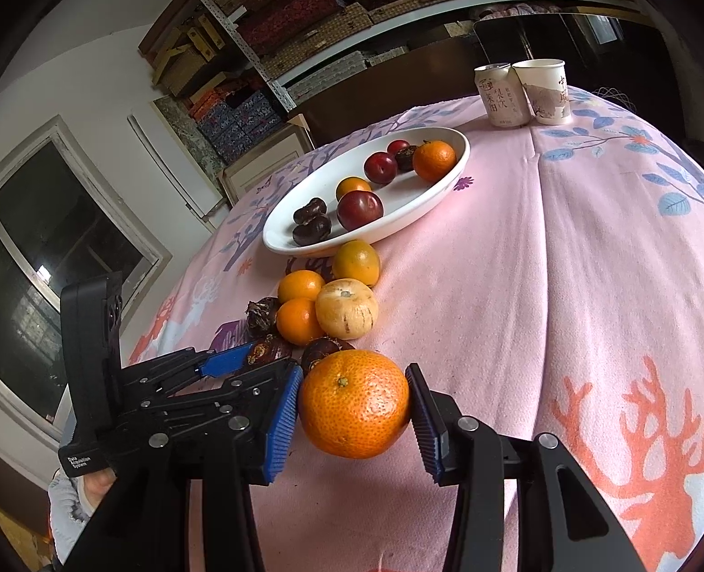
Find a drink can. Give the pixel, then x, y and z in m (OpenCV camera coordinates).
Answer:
(501,95), at (0.190, -0.249, 0.260)

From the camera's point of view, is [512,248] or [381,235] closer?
[512,248]

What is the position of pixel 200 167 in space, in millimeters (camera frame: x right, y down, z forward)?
(-901, -714, 1386)

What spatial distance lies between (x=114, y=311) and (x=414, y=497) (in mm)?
204

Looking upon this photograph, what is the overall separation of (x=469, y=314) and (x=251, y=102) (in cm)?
157.2

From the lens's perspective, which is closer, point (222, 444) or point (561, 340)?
point (222, 444)

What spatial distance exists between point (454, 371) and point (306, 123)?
133.4 cm

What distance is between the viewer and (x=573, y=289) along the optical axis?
0.123m

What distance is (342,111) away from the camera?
1086 mm

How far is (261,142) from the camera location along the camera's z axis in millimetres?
1262

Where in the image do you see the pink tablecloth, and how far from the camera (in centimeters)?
(556,272), 13.6 centimeters

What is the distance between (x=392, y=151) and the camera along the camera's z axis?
13.11 inches

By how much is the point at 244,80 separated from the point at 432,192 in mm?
1858

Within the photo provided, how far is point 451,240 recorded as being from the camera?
20.8 cm

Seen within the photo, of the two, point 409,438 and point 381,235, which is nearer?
point 409,438

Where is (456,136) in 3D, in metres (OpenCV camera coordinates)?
(0.116, -0.170, 0.266)

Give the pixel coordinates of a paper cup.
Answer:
(544,91)

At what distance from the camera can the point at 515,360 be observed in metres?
0.119

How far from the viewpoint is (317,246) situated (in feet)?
0.735

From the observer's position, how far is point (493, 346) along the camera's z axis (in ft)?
0.433
